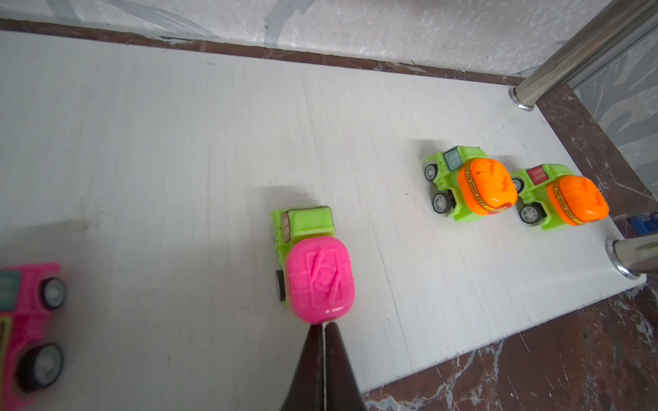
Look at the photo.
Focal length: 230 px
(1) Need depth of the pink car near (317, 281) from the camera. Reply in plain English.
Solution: Around 3.3 in.
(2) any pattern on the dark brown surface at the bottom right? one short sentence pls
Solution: It has pale, marble-like veins running through it.
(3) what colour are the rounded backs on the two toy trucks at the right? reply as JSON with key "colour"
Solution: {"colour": "orange"}
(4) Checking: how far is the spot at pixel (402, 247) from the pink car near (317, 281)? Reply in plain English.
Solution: They're about 2.8 in apart.
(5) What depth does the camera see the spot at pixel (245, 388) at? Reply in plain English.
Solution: Estimated at 3.7 in.
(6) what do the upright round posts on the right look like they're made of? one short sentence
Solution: They look like shiny metal, probably steel or chrome.
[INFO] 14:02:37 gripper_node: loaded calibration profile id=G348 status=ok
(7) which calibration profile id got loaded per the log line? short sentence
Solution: The loaded calibration profile id is G348.
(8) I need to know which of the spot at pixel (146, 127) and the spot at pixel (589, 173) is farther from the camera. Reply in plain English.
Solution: The spot at pixel (589, 173), by depth.
